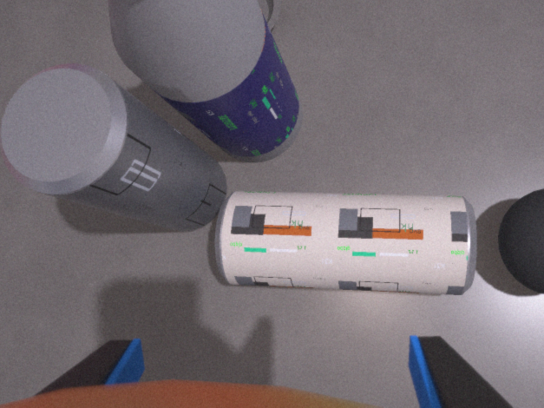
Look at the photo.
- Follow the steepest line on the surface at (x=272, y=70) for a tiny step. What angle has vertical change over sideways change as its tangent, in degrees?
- Approximately 90°.
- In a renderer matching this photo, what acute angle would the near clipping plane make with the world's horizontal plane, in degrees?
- Approximately 16°.
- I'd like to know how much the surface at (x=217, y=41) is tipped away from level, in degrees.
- Approximately 63°.
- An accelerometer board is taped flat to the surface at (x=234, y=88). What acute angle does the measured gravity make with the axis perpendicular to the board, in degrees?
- Approximately 89°.
